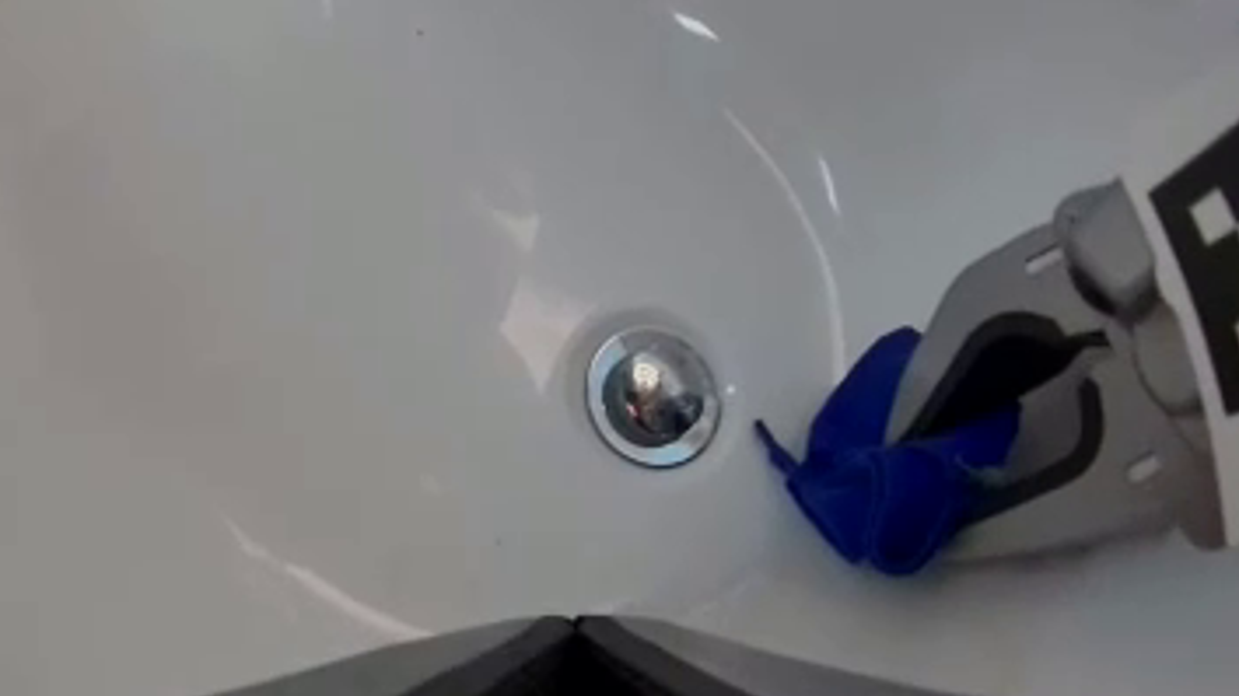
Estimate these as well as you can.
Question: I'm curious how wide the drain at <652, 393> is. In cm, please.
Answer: 7.2 cm

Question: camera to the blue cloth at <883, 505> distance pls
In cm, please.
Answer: 17.7 cm

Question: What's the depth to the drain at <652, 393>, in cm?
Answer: 25.8 cm

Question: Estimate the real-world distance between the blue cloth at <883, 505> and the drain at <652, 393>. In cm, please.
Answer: 11.8 cm

